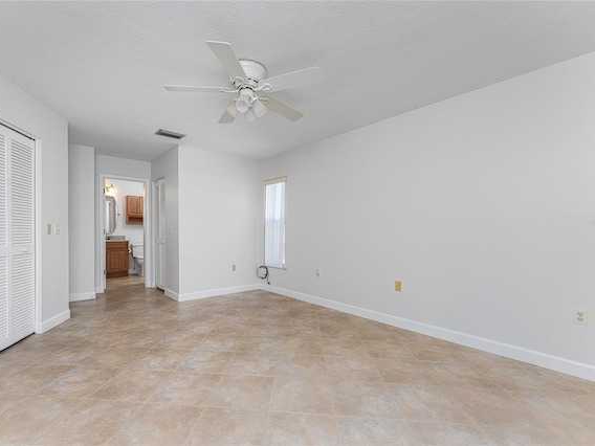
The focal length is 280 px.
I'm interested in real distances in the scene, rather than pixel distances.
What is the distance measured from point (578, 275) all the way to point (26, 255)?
5.00 metres

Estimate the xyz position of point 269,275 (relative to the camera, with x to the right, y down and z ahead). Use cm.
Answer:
(-52, 97, 510)

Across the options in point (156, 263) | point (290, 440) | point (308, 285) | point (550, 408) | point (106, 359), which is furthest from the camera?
point (156, 263)

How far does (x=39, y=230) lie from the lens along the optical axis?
2966mm

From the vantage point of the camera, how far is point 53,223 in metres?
3.20

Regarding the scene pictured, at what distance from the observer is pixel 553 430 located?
157 cm

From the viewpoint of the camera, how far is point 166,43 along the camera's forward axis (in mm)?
1970

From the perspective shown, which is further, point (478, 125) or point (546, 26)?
point (478, 125)

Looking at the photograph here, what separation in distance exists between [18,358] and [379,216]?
3.81m

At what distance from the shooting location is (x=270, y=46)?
199 centimetres

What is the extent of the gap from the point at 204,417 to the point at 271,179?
3927mm

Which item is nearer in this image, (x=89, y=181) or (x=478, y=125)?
(x=478, y=125)

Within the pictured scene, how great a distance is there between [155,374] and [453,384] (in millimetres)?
2219

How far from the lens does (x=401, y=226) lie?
10.6 ft

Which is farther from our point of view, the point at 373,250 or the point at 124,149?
the point at 124,149

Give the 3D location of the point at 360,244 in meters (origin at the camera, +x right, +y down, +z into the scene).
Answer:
(0.82, 0.28, 3.64)

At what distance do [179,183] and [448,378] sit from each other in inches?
164

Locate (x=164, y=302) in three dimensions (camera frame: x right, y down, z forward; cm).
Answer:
(-207, 123, 431)

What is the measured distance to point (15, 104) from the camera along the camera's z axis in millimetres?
2579

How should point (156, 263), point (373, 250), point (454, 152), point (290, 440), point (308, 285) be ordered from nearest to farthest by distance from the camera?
point (290, 440)
point (454, 152)
point (373, 250)
point (308, 285)
point (156, 263)

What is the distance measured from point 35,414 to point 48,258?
203 cm

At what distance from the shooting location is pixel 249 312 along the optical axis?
3.78m

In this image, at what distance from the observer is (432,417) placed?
5.48ft
